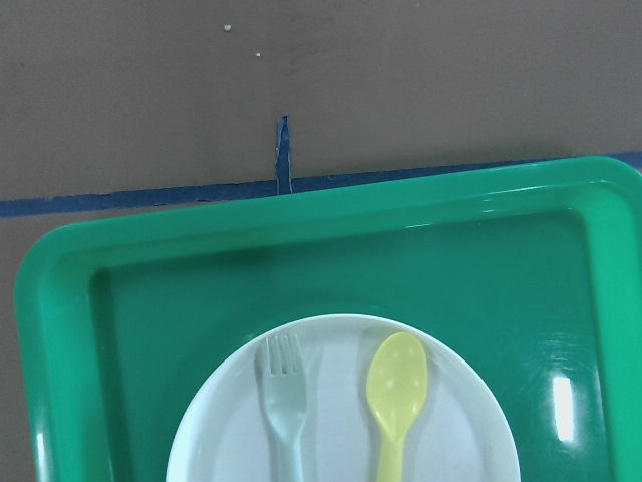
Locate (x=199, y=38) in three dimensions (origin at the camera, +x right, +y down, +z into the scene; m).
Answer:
(-0.069, -0.116, 0.264)

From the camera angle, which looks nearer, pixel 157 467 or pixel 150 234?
pixel 150 234

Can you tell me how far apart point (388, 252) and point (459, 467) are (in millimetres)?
125

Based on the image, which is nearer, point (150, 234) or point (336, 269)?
point (150, 234)

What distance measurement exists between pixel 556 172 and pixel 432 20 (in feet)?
0.364

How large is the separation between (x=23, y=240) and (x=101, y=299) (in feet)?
0.188

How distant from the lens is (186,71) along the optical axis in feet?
0.868

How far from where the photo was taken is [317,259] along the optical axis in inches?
10.48

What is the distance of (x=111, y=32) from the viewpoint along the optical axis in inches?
10.38

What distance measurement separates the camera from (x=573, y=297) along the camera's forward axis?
10.54 inches

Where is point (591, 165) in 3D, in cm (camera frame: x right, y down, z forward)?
(13.7, -3.9, 23.6)

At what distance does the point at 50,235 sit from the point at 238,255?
0.094 meters

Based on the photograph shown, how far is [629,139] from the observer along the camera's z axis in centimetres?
27.0

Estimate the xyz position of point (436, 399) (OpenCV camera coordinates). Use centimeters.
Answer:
(6.4, 8.6, 25.8)

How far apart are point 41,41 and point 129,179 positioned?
0.093 m

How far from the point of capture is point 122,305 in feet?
0.859

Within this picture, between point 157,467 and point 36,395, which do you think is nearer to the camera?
point 36,395

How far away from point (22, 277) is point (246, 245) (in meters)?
0.112

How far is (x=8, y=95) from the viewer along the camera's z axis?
26.3 cm

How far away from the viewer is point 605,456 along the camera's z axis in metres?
0.264

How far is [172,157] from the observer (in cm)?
26.5
